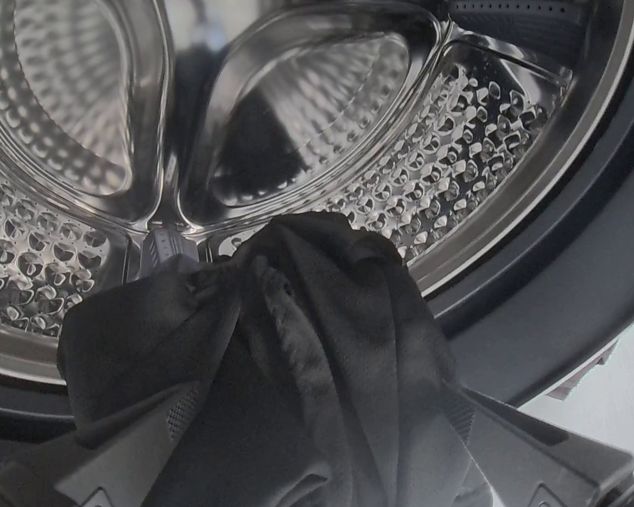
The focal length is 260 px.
(1) Depth of the spot at pixel [120, 74] from the viewer, in centimetres?
Solution: 15.5 centimetres
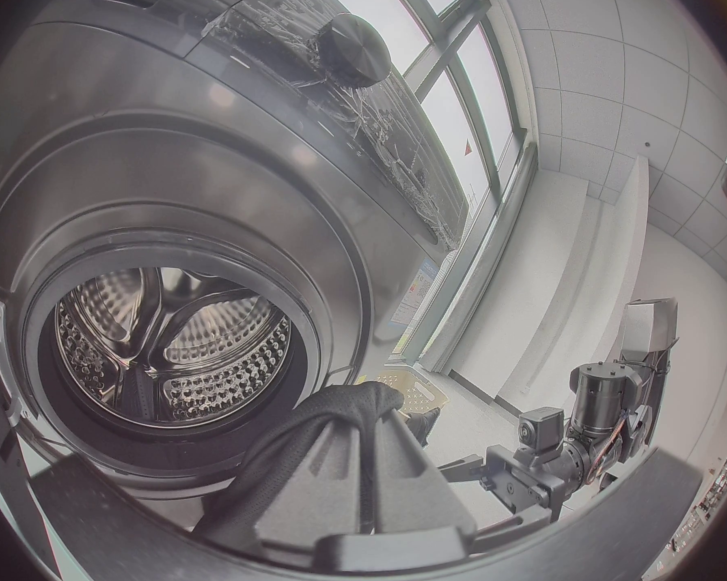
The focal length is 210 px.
(2) Depth of the spot at pixel [376, 349] from the viewer, in centimetres?
Solution: 31.6 centimetres
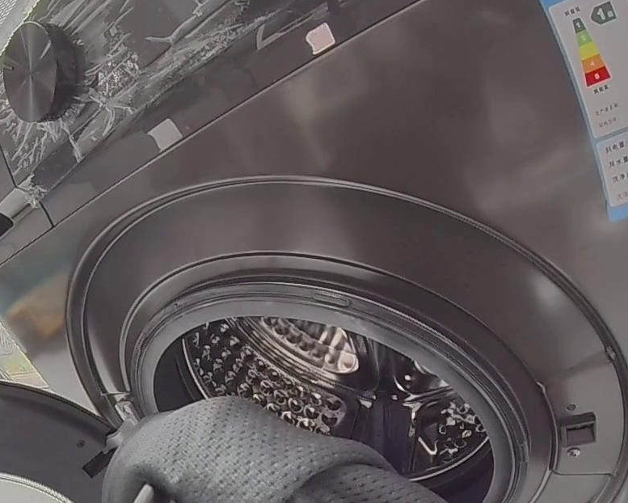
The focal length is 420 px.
(3) Depth of the spot at pixel [249, 281] from the viewer, in centimetres?
Solution: 25.4 centimetres
